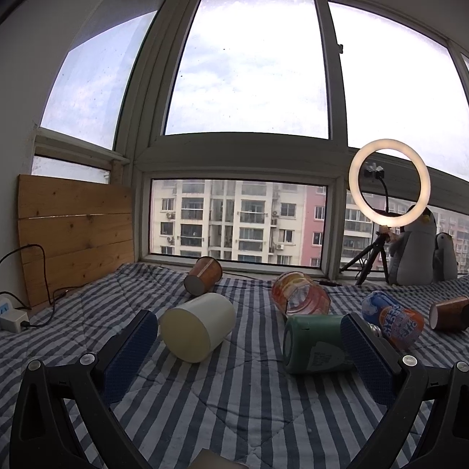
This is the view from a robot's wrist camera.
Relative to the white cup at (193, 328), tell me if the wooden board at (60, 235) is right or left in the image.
left

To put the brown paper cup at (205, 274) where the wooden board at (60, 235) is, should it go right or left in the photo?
left

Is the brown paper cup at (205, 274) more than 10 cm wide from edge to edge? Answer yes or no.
No

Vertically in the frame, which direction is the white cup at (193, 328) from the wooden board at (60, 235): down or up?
down

